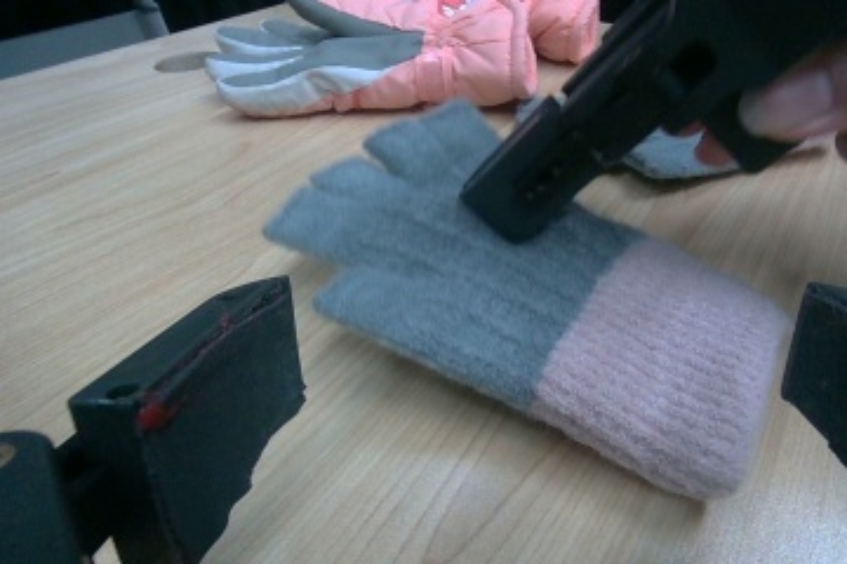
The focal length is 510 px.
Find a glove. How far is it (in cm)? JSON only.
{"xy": [514, 306], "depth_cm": 14.6}
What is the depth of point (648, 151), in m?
0.241
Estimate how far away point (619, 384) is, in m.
0.134
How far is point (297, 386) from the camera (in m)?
0.093
